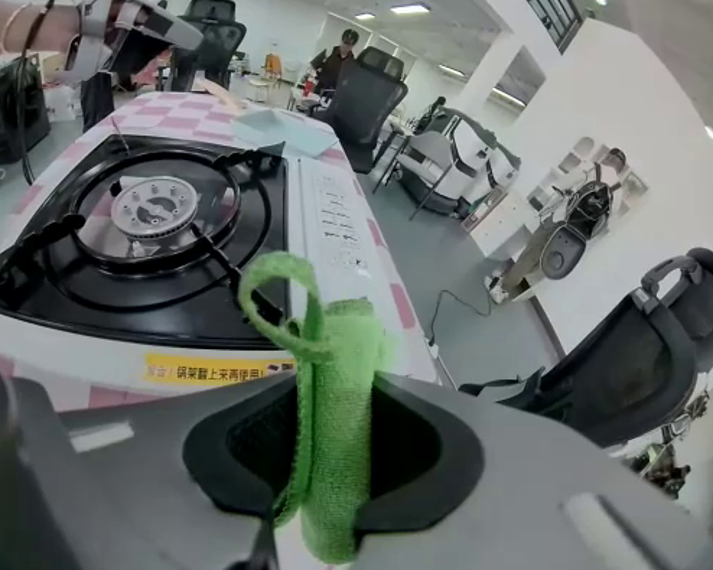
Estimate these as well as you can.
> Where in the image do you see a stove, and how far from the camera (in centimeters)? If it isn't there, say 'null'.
(153, 231), 10.8 cm
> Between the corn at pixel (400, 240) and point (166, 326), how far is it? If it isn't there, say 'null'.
null
